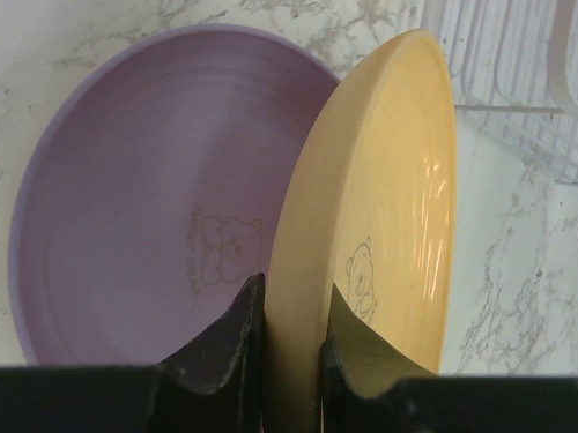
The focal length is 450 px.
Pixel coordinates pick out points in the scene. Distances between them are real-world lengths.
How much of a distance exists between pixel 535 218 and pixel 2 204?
453 millimetres

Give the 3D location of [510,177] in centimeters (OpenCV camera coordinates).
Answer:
(20.6, -3.7, 41.8)

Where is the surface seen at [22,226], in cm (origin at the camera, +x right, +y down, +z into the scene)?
(-10.7, 0.4, 18.1)

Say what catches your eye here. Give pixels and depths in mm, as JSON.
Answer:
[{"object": "purple plate", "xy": [152, 207], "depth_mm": 215}, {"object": "yellow-orange plate", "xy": [384, 218], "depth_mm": 202}]

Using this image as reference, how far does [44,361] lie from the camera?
186 mm

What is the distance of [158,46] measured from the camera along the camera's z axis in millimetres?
200

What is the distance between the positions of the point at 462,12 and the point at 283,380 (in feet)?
1.180

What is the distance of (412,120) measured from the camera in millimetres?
204

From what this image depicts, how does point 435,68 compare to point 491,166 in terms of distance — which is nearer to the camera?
point 435,68

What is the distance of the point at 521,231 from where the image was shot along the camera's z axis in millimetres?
436

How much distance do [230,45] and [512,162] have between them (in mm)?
311

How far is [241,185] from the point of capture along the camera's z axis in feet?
0.787

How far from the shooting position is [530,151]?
0.436 meters

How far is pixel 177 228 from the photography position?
0.223 metres

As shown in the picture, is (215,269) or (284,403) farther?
(215,269)

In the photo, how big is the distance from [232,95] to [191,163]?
41mm

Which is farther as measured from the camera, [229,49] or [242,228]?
[242,228]

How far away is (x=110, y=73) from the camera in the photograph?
0.191 metres
